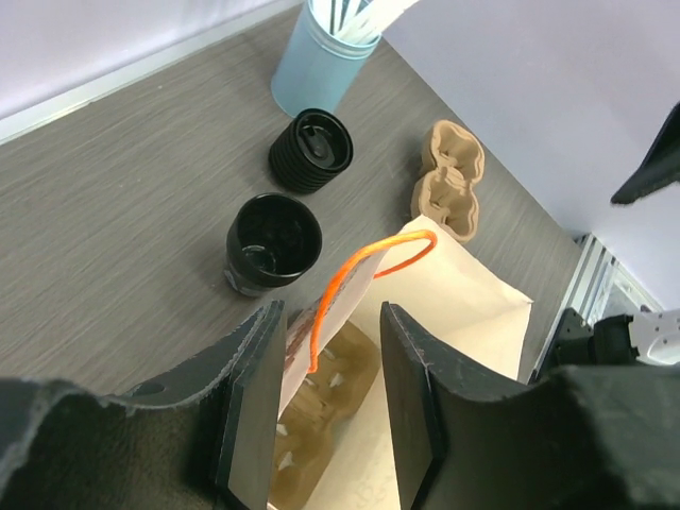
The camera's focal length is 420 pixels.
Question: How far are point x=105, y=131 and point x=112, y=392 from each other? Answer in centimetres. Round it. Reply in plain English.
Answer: That's roughly 31 centimeters.

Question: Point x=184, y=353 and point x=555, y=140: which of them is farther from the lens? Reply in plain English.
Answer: The farther one is point x=555, y=140.

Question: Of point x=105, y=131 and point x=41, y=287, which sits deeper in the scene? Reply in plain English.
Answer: It's point x=105, y=131.

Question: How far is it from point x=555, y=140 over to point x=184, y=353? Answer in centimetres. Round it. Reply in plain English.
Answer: roughly 74 centimeters

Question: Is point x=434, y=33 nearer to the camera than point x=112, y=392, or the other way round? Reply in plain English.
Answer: Point x=112, y=392 is nearer the lens.

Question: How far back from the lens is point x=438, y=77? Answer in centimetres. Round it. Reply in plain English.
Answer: Approximately 83 centimeters.

